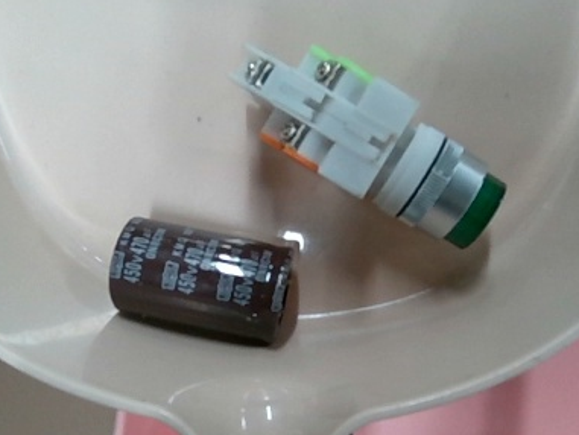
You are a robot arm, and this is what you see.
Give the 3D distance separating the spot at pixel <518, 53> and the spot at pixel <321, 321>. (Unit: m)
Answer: around 0.110 metres
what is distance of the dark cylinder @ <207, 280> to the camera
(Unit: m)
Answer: around 0.175 metres
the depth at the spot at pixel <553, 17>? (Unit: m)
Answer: around 0.193 metres
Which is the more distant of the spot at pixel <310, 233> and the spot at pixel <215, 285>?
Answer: the spot at pixel <310, 233>
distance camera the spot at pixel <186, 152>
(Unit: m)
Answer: around 0.206 metres
